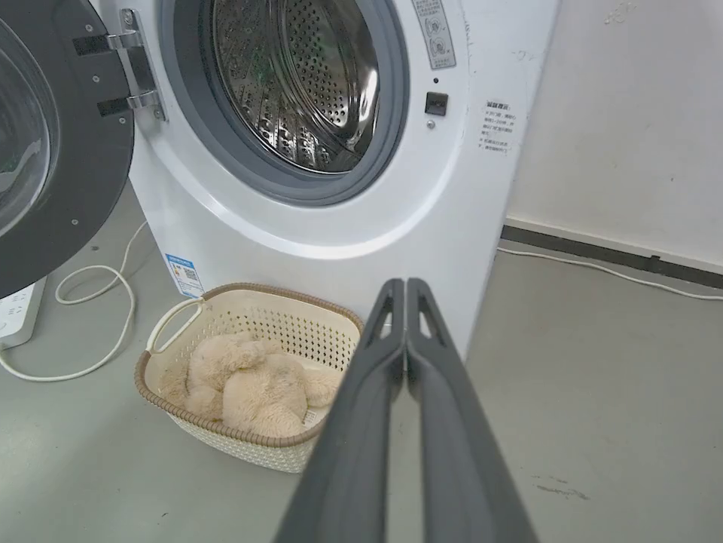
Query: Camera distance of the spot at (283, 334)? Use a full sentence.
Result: The z-distance from the camera to the spot at (283, 334) is 69.4 cm.
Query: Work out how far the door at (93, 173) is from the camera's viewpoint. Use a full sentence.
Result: From the lens, the door at (93, 173) is about 52.2 cm away.
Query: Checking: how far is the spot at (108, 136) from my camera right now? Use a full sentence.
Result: The spot at (108, 136) lies at roughly 51.7 cm from the camera.
